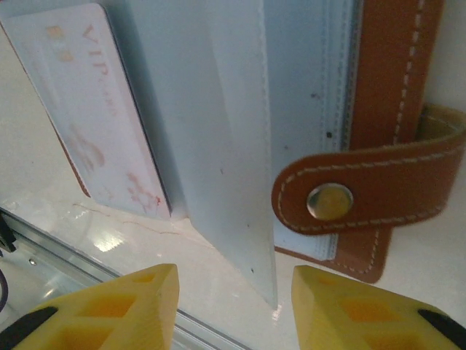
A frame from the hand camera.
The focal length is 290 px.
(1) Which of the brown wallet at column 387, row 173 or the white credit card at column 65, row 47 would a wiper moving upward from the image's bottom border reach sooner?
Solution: the brown wallet
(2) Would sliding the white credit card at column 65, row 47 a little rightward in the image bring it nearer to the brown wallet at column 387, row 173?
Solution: yes
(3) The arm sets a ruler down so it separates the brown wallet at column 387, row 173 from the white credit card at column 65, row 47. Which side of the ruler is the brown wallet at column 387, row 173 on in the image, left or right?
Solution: right
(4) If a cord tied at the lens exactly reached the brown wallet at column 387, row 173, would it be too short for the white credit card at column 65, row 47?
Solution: yes
